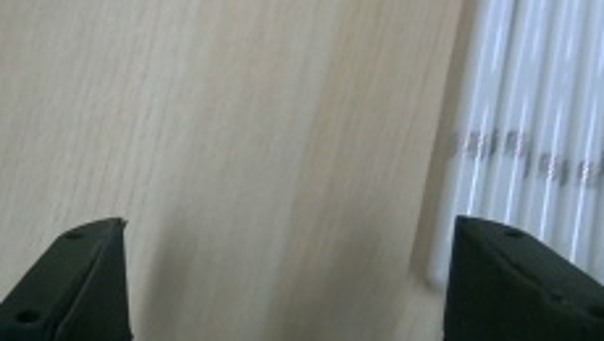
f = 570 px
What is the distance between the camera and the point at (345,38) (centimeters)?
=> 13.2
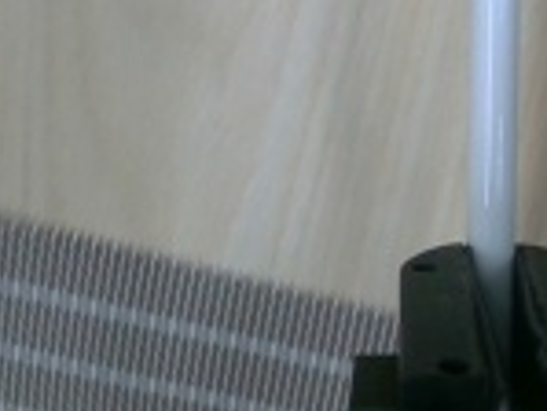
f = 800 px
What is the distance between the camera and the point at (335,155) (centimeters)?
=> 14.7
